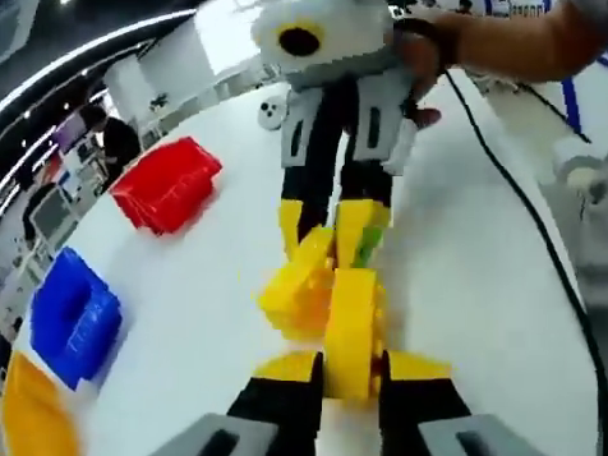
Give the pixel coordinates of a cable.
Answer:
(553, 254)

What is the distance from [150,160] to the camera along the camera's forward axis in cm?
38.4

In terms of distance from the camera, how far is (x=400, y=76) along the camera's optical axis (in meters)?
0.130

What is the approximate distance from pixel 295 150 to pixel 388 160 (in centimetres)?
6.6

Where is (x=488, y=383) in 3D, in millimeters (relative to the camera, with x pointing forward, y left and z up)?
(88, -83, -74)

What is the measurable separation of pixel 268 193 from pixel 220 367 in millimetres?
184

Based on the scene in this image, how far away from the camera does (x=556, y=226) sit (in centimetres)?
12.5

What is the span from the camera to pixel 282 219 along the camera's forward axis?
0.170 meters

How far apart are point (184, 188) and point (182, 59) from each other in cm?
566.1

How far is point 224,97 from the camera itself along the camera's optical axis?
408.5cm

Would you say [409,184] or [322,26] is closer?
[322,26]

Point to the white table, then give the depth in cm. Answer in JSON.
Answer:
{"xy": [188, 284], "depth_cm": 22.7}

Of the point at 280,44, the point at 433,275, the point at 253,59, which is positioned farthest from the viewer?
the point at 253,59

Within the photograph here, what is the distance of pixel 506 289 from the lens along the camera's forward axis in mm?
116

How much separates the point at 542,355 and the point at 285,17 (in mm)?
212

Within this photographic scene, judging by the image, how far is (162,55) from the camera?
4120 millimetres

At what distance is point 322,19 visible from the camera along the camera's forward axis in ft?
0.335

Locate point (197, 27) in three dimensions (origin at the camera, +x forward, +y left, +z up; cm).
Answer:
(383.2, 222.2, 381.2)

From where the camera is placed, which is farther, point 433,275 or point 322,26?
point 433,275
